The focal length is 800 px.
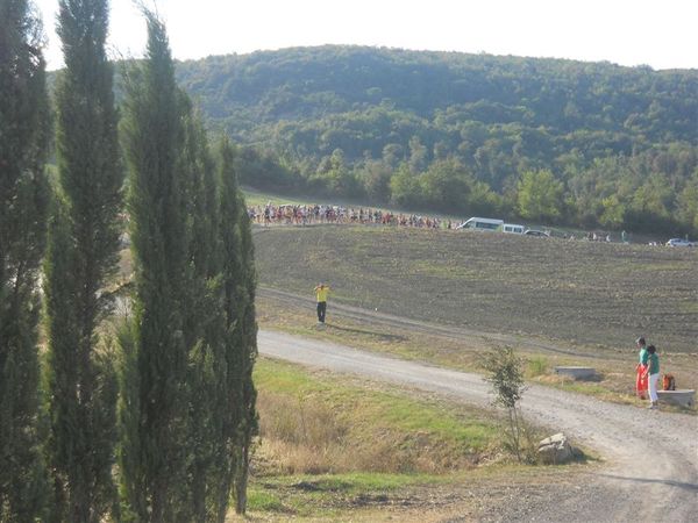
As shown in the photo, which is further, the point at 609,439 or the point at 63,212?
the point at 609,439

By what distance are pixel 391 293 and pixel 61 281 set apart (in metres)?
34.8

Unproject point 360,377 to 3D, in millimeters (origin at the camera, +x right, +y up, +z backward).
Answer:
(331, -3470, -24078)

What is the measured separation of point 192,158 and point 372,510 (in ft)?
19.7

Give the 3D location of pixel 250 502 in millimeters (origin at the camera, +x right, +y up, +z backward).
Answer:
(-1542, -3788, -12602)

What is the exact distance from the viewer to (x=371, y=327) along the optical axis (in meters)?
33.3

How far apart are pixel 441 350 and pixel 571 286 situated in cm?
1818

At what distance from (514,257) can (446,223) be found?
18.5 m

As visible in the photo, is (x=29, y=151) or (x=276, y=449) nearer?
(x=29, y=151)

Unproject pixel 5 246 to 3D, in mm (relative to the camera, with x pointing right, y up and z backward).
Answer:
(-2719, 115, -6352)

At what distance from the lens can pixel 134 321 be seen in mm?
7859

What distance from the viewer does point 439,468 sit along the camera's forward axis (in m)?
16.5

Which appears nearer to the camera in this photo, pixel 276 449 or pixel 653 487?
pixel 653 487

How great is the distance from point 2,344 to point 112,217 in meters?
1.67

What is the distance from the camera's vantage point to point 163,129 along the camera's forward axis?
8086 millimetres

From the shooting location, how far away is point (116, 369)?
741 cm

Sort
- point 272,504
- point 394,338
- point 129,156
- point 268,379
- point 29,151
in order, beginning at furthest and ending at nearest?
point 394,338 > point 268,379 > point 272,504 > point 129,156 > point 29,151

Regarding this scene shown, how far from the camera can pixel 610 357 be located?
95.5ft

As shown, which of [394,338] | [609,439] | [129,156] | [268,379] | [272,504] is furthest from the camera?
[394,338]

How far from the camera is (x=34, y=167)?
260 inches

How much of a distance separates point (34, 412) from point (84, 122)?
2.62 metres

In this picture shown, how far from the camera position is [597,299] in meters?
40.9

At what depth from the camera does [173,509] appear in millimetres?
8188
